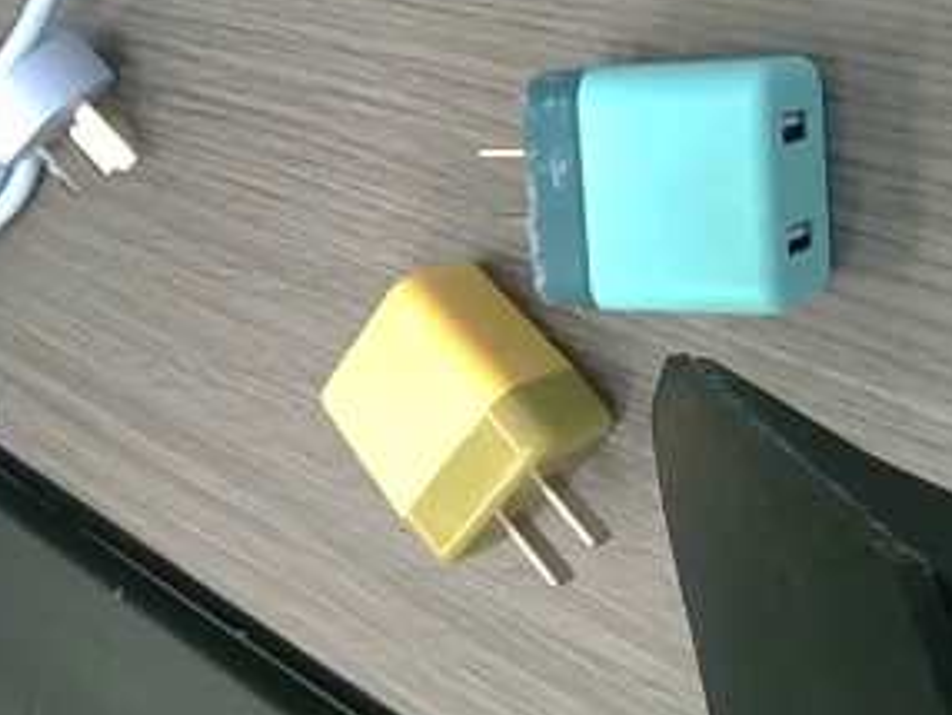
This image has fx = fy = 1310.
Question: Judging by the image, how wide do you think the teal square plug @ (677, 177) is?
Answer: 0.048 metres

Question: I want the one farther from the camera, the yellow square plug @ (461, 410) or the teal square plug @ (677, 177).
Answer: the yellow square plug

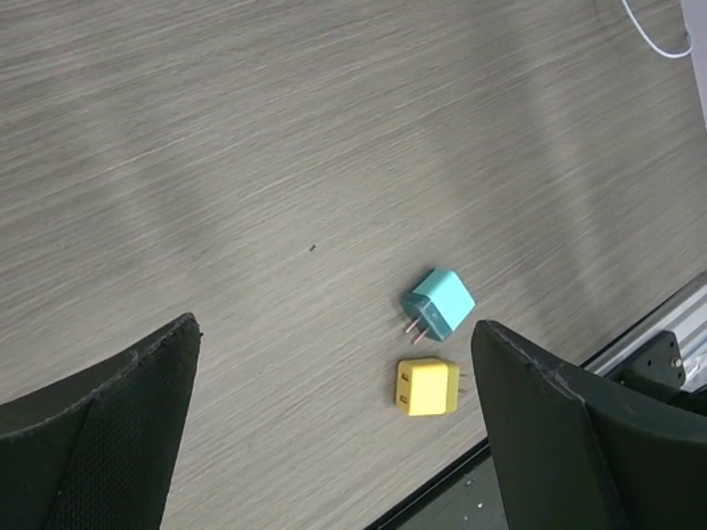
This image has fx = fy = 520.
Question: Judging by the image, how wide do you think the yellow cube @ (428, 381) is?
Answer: 0.049 metres

